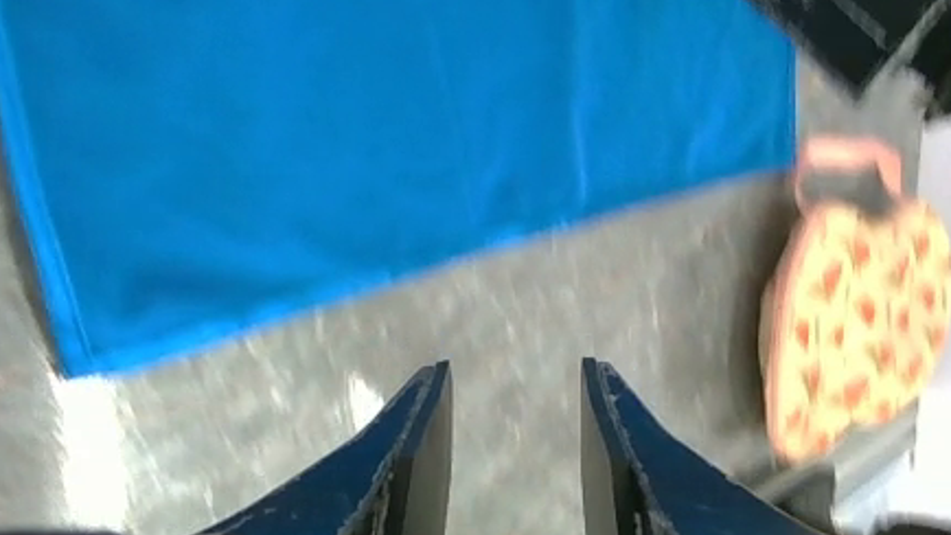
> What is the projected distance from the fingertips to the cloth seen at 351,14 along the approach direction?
around 0.208 m
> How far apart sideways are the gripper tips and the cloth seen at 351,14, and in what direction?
left: 0.065 m
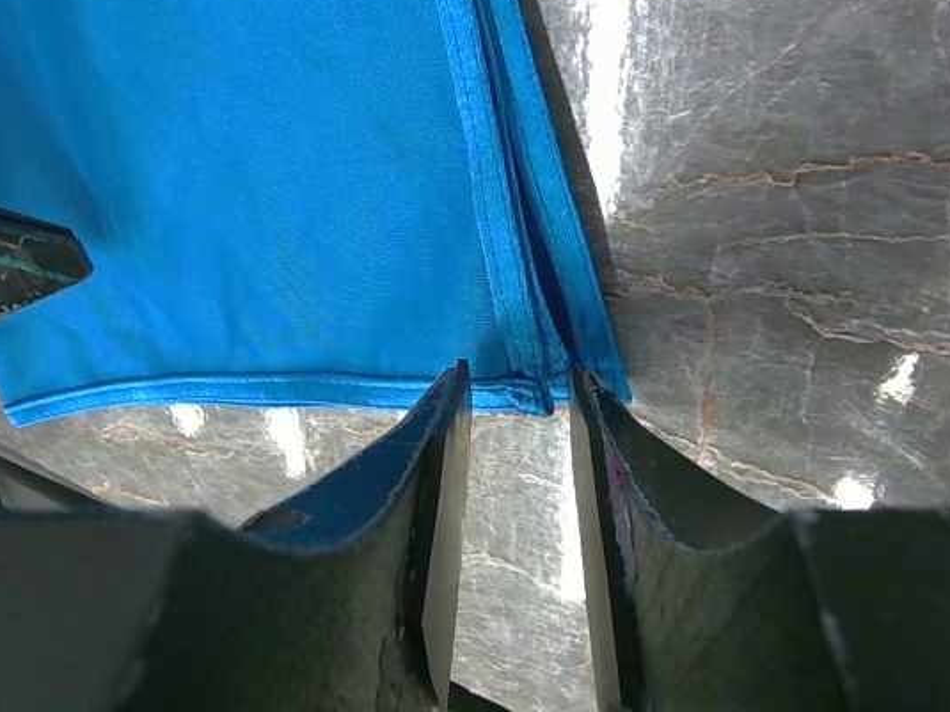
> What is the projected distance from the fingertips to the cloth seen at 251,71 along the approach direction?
around 0.064 m
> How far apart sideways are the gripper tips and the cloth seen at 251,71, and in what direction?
left: 0.063 m
